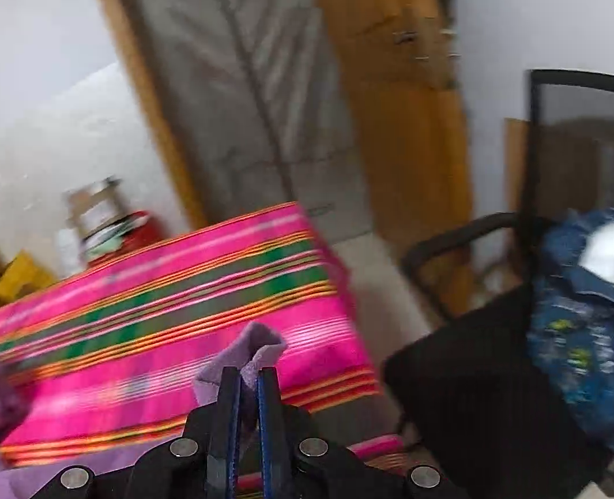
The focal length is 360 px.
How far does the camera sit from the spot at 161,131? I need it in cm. It's roughly 121.1 centimeters from the lens.
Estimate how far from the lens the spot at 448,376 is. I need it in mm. Close to 550 millimeters.
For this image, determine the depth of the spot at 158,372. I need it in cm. I'd estimate 29.7 centimeters.
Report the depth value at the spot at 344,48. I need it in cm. Around 122.0 centimeters.
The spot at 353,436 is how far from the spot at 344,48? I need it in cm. About 135.9 centimeters.
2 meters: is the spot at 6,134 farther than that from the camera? Nope.
